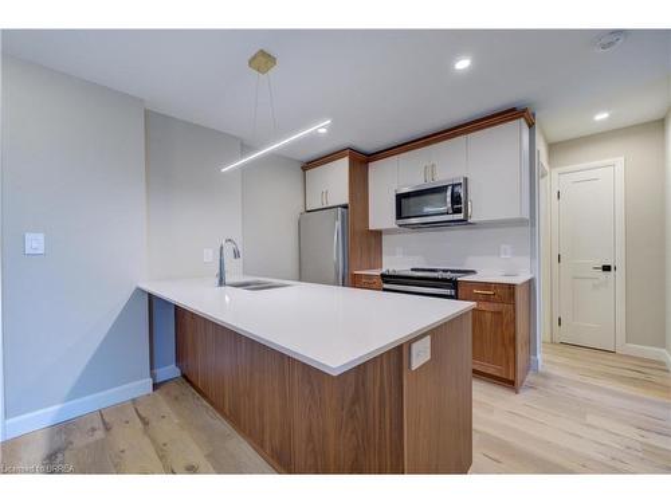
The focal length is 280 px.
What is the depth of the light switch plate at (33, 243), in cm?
174.9
